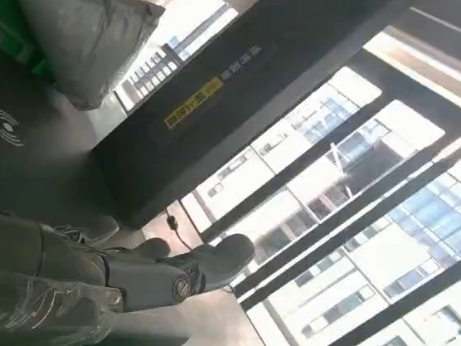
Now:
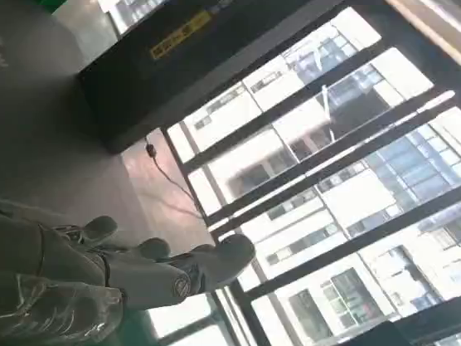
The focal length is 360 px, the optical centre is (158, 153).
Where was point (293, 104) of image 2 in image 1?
[305, 164]
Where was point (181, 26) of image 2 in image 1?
[194, 93]
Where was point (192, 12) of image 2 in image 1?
[203, 81]
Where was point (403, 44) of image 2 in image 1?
[405, 96]
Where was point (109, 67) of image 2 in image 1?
[123, 140]
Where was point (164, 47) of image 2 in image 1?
[178, 116]
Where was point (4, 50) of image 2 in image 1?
[19, 130]
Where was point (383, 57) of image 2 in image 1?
[386, 111]
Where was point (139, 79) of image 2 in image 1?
[155, 149]
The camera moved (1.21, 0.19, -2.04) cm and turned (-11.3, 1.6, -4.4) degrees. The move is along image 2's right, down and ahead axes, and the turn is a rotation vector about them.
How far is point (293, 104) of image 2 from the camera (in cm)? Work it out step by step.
Same point in image 1: (305, 164)
Lens distortion: small
Without the rotation = (305, 164) rotated by (11.3, -1.6, 4.4) degrees = (296, 104)
Shift in x = 296 - 293 = 3 px, too small to triangulate
Depth ≈ 298.8 cm
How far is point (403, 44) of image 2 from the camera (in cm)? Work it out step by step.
Same point in image 1: (405, 96)
Lens distortion: small
Without the rotation = (405, 96) rotated by (11.3, -1.6, 4.4) degrees = (408, 42)
Shift in x = 408 - 403 = 5 px, too small to triangulate
Depth ≈ 261.6 cm
